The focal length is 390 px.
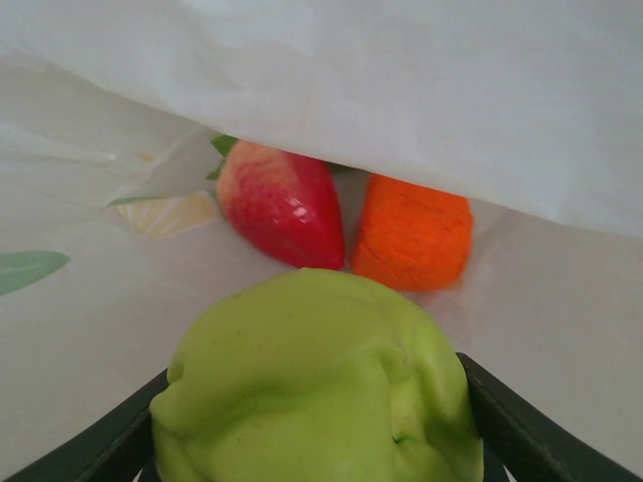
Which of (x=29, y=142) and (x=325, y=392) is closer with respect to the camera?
(x=325, y=392)

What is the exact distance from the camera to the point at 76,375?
0.611ft

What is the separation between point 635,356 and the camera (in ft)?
0.632

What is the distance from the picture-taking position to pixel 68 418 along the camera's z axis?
7.01 inches

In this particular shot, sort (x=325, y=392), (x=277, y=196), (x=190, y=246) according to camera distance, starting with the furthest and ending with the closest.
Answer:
(x=190, y=246)
(x=277, y=196)
(x=325, y=392)

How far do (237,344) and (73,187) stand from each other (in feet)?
0.701

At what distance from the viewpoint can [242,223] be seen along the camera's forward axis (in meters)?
0.190

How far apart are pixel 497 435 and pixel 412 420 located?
0.016 m

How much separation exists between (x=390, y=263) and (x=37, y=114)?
25.3 centimetres

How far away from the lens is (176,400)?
0.073 metres

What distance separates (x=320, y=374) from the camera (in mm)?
67

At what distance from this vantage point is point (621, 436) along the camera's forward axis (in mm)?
177

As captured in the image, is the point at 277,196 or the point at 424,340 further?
the point at 277,196

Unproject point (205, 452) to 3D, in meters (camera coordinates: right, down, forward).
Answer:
(-0.019, 0.037, 0.068)

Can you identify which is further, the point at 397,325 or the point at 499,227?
the point at 499,227

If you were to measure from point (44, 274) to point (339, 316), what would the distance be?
0.201 meters

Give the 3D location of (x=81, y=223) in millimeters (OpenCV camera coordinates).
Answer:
(-135, -9, 222)

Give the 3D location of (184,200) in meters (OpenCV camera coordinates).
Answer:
(-0.078, -0.022, 0.230)

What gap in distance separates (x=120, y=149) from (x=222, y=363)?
0.220 meters

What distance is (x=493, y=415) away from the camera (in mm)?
74

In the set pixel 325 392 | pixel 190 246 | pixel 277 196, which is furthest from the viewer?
pixel 190 246

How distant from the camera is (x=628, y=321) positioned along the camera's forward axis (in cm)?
20.1
